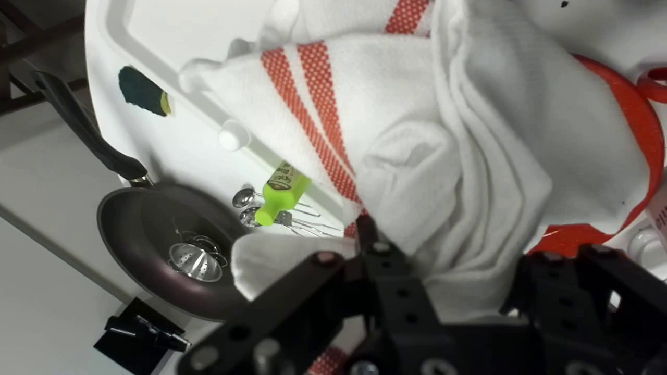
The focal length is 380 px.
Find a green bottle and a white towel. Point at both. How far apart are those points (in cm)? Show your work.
Green bottle: at (283, 189), depth ≈ 42.5 cm
White towel: at (457, 126), depth ≈ 13.1 cm
Difference across the image ≈ 10.0 cm
Depth difference = 42.5 - 13.1 = 29.4 cm
Distance = √(difference across the image² + depth difference²) = √(10.0² + 29.4²) = 31.1 cm
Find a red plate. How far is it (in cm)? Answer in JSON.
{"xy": [633, 102], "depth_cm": 31.3}
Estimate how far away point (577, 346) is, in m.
0.077
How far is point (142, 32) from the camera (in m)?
0.458
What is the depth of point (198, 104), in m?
0.465
